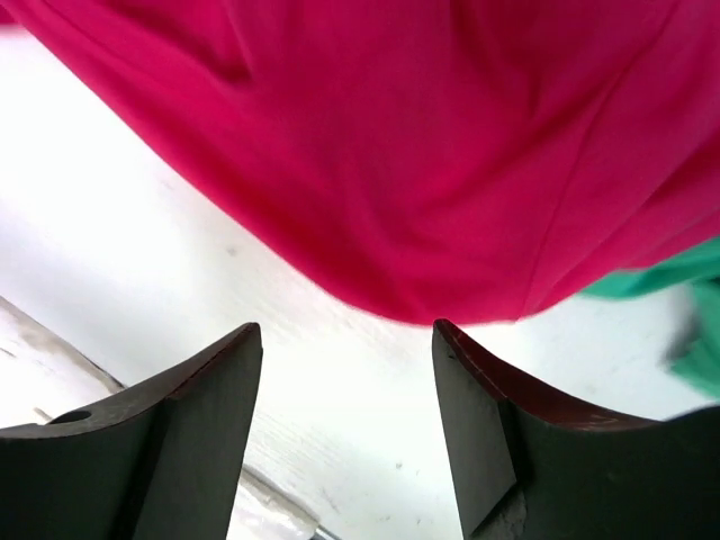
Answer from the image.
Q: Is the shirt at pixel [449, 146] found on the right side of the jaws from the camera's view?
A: yes
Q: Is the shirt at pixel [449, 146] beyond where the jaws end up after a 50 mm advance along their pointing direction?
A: yes
